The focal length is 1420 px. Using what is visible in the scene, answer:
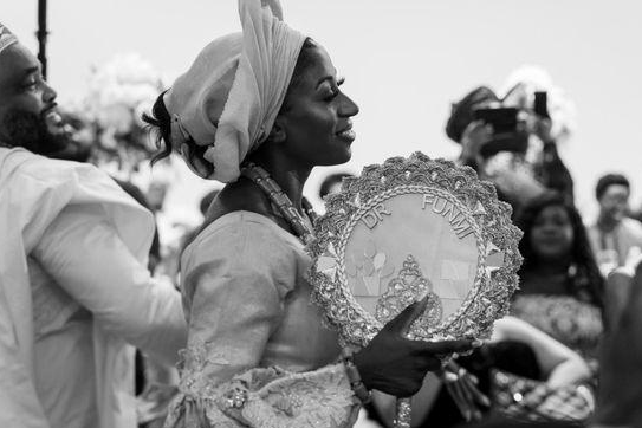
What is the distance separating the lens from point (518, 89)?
6.60 m

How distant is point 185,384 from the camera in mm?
2773

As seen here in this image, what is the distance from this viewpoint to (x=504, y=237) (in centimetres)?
269

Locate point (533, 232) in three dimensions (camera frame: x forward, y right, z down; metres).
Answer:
(5.67, 0.85, 0.07)

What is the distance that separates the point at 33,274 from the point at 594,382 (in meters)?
2.04

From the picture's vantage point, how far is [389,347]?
8.63 ft

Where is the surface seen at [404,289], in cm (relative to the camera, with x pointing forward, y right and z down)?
(269, 16, 14)

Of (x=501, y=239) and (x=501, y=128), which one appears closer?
(x=501, y=239)

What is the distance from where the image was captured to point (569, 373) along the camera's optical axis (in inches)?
185

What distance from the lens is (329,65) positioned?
2.99 m

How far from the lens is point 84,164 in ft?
11.9

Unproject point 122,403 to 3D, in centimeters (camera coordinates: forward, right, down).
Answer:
(365, -51, 49)

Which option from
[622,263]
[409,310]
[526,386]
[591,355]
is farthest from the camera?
[622,263]

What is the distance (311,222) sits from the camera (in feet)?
10.3

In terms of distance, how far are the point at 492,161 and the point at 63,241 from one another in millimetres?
2770

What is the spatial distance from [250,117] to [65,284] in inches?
34.7

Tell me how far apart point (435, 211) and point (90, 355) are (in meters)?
1.27

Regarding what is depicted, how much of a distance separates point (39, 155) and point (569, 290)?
256 cm

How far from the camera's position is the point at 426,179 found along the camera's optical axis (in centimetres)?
274

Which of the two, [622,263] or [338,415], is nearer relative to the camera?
[338,415]

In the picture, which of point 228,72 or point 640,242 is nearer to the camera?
point 228,72

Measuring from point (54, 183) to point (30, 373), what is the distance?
464mm

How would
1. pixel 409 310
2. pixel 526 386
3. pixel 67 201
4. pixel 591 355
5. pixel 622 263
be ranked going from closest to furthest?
pixel 409 310, pixel 67 201, pixel 526 386, pixel 591 355, pixel 622 263
